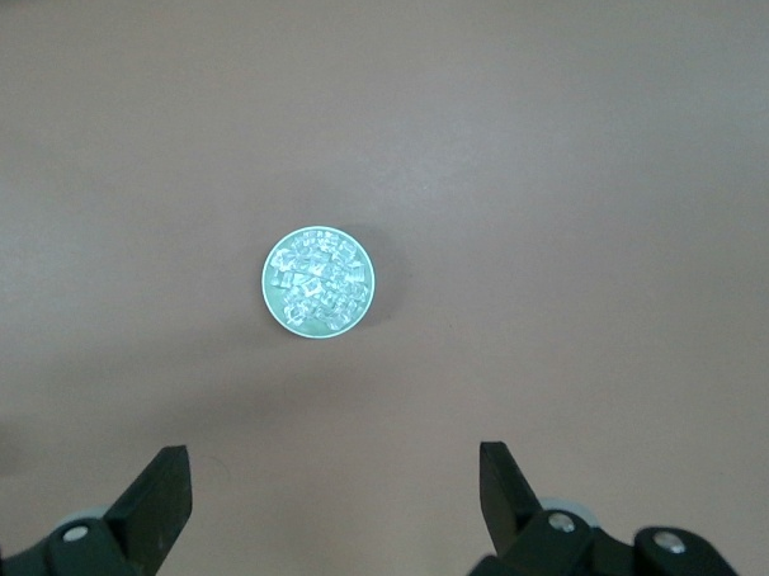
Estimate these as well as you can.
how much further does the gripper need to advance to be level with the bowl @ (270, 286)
roughly 437mm
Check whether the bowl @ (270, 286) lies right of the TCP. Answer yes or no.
no
